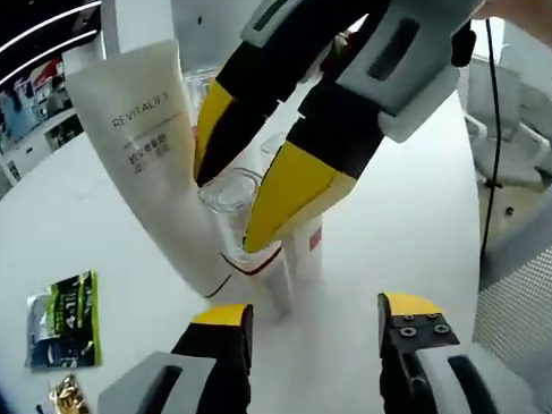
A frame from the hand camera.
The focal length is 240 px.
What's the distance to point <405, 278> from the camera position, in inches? 7.2 in or so.
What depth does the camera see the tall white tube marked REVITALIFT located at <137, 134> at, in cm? It's 9.0 cm away.
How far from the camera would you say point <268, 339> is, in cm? It's roughly 16.4 cm from the lens.
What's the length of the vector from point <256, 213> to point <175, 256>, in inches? Roughly 3.0 in.
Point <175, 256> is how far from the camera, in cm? I'd estimate 13.1 cm.
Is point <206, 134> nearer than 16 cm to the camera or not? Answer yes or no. Yes
